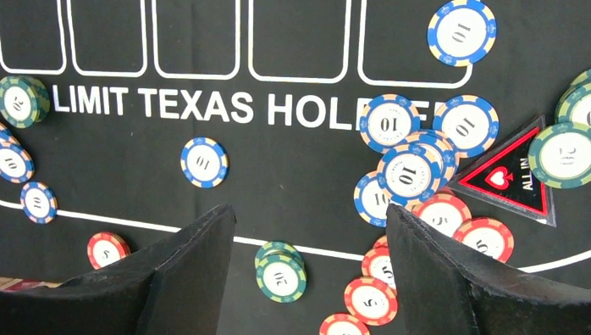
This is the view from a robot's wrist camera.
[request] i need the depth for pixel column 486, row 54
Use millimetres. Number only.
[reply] 219
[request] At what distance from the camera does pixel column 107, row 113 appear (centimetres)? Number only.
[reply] 31.0
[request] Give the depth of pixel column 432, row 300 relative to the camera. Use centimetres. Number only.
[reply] 9.3
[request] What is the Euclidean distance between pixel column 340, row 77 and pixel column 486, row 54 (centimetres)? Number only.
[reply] 9.1
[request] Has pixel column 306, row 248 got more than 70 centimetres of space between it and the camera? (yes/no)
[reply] no
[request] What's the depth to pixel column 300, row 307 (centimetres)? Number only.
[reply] 29.2
